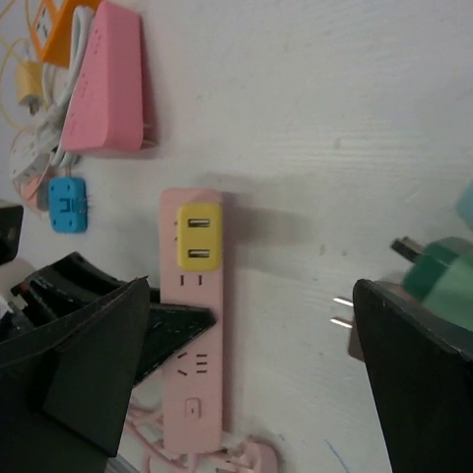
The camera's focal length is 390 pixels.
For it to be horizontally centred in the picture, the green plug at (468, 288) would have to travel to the left.
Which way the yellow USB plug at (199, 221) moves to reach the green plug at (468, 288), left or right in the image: right.
